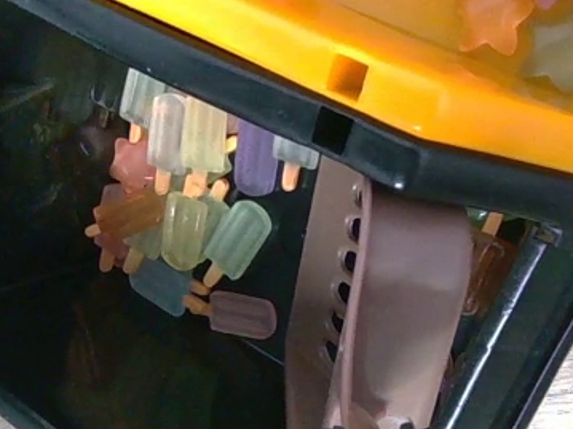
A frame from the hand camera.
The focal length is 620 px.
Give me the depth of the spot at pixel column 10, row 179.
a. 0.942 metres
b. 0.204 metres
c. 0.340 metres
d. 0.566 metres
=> b
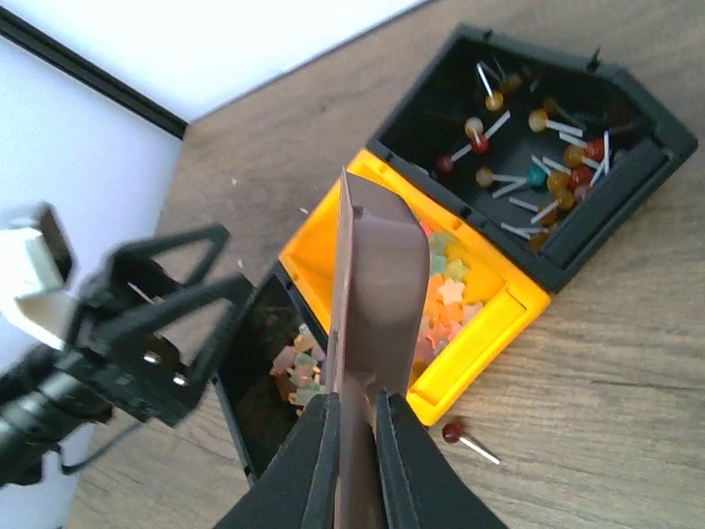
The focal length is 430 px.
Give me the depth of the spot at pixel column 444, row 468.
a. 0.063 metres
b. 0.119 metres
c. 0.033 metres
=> a
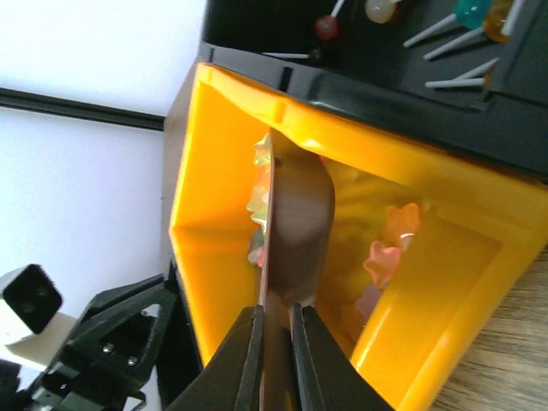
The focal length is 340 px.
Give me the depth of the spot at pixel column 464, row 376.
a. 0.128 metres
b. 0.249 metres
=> a
